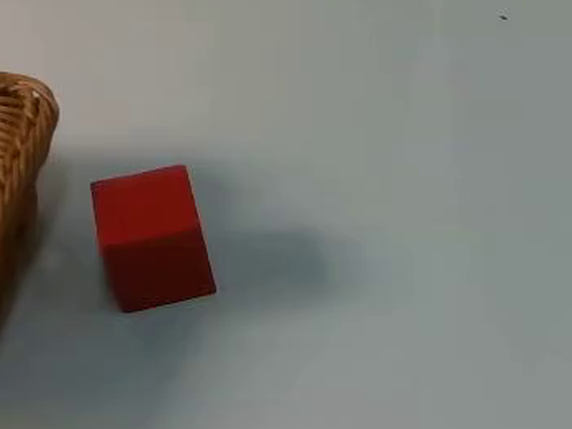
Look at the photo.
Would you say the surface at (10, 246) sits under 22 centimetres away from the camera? no
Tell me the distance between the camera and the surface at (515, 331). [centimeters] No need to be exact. Estimated at 48 centimetres.
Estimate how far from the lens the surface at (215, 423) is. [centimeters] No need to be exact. I'd estimate 46 centimetres.
